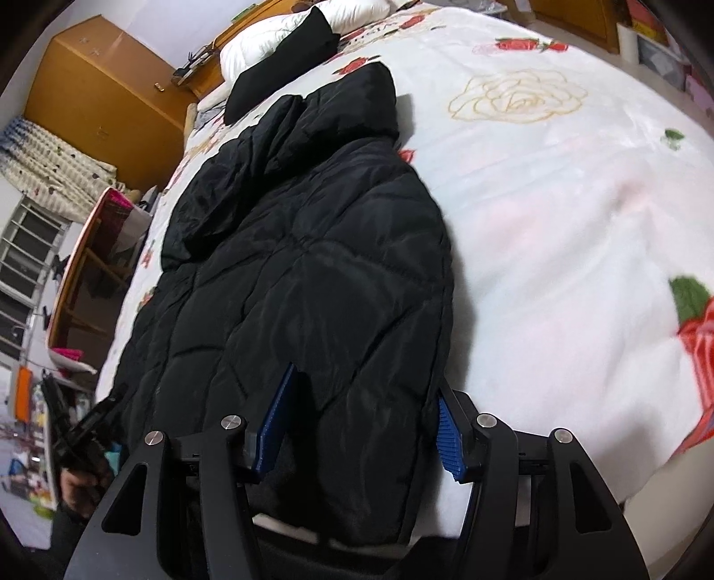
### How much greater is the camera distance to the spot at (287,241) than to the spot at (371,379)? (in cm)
8.9 centimetres.

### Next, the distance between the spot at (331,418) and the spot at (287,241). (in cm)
12.9 centimetres.

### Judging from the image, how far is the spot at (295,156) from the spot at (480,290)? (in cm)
24.0 centimetres.

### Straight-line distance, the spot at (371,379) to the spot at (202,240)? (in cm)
28.5 centimetres.

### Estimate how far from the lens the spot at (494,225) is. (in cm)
13.6 centimetres.

